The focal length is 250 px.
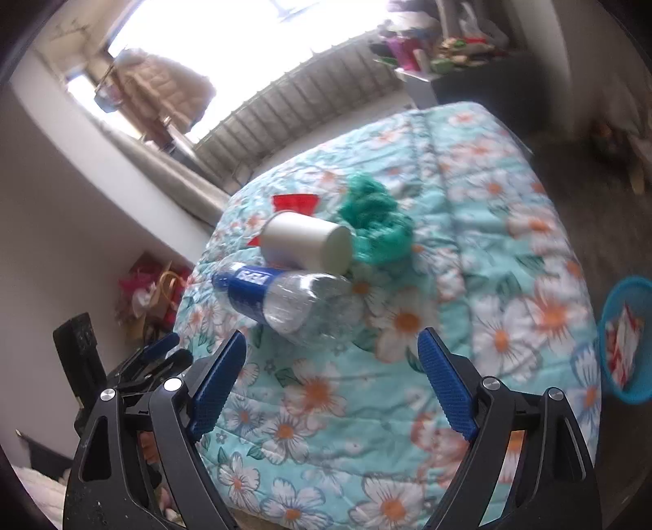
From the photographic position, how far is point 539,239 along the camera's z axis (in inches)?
6.80

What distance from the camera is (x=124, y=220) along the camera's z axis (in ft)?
3.094

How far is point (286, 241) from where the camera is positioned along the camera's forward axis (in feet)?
0.824

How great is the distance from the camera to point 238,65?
4.845ft

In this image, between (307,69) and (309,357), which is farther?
(307,69)

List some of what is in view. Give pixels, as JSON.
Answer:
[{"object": "blue bin", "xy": [624, 338]}]

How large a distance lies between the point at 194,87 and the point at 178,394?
213.7 cm

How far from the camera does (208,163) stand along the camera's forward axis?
7.318 ft

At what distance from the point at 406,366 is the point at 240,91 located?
238.1cm

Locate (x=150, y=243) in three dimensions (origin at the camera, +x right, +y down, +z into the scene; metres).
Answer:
(-0.987, -0.135, 1.093)

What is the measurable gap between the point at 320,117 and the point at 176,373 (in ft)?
7.554

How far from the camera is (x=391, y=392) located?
0.175 meters

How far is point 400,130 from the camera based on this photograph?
36.1 centimetres

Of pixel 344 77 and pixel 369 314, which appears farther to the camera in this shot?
pixel 344 77

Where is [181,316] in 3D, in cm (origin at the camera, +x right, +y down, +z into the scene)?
(-29.3, 9.3, 41.3)

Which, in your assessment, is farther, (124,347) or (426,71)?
(124,347)

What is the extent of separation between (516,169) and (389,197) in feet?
0.543

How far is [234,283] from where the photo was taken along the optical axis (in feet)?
0.843
